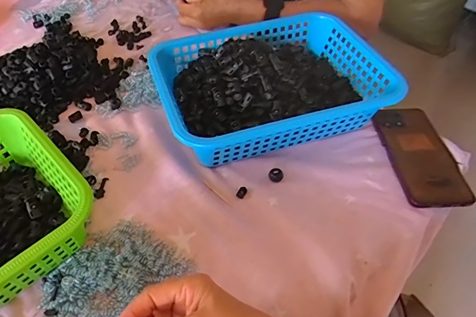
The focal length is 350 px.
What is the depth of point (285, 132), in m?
0.456
